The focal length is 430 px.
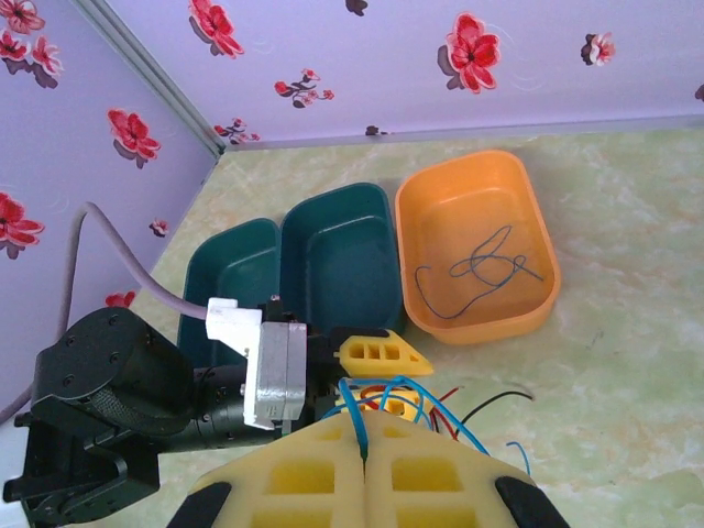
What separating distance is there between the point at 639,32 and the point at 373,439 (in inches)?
23.98

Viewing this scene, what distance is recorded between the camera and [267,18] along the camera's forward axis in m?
0.65

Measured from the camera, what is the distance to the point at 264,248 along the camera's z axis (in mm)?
692

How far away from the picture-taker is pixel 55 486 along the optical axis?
0.25 metres

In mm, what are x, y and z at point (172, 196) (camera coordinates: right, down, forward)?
(-393, -147, 918)

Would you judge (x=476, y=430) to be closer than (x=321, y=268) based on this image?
Yes

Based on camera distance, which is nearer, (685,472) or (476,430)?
(685,472)

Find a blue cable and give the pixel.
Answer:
[354, 416]

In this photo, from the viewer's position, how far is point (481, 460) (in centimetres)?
6.9

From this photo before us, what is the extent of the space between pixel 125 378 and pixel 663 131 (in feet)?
2.11

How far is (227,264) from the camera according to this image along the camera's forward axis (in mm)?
706

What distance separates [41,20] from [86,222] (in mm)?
329

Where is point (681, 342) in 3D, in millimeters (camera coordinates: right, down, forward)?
(316, 75, 410)

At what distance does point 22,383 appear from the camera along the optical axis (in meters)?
0.71

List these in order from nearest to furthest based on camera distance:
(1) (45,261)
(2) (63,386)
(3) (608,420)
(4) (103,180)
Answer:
(2) (63,386), (3) (608,420), (1) (45,261), (4) (103,180)

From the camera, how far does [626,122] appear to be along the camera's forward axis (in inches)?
22.71

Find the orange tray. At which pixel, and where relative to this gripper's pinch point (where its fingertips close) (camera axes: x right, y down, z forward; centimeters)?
(457, 198), offset (14.1, -12.9, 50.7)

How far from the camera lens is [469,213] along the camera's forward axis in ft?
1.91

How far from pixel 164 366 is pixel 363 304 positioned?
13.71 inches
